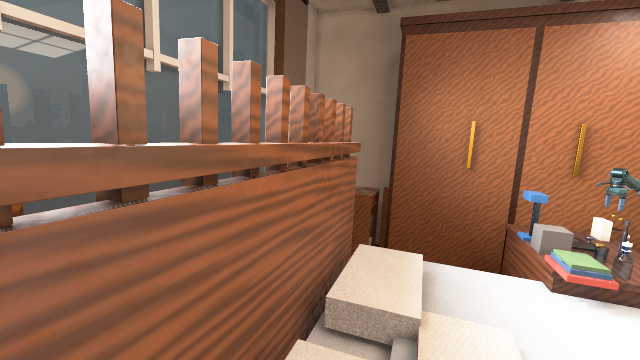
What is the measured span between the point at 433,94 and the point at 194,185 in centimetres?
217.0

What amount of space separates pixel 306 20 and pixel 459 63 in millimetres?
1366

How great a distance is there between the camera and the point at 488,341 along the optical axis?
95.7 cm

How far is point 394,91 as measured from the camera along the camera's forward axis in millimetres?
3097

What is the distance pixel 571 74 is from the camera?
2.010 metres

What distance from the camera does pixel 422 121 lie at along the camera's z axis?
7.775 ft

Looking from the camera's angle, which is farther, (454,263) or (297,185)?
(454,263)

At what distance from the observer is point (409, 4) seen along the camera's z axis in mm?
2948

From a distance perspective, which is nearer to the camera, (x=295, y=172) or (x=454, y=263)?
(x=295, y=172)

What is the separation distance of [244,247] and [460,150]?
2.067 metres

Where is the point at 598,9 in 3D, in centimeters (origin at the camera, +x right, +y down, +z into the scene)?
(183.4, -112.3, 192.2)

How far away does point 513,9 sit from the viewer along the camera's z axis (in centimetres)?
207.6

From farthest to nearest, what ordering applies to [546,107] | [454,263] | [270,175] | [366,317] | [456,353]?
[454,263] > [546,107] > [366,317] > [456,353] > [270,175]

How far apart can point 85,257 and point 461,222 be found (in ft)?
8.091

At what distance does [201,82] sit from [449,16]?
2.287m

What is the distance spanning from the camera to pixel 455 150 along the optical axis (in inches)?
91.08

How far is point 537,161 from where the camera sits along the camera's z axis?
84.15 inches

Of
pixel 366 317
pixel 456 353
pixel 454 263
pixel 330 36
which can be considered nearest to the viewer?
pixel 456 353

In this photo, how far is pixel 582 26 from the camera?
6.426ft

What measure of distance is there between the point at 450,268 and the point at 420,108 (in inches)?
51.14

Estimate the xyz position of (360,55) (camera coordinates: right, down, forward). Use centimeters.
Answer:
(44.0, -135.3, 317.1)

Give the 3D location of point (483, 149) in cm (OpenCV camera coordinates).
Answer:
(125.9, -23.5, 224.6)

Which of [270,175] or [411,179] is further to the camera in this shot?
[411,179]
